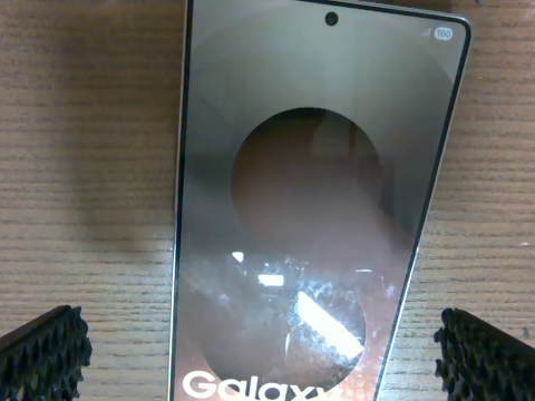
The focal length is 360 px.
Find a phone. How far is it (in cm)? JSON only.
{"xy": [321, 82], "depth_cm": 10.0}
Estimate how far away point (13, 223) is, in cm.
11.7
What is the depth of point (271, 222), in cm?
11.1
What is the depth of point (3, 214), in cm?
11.6
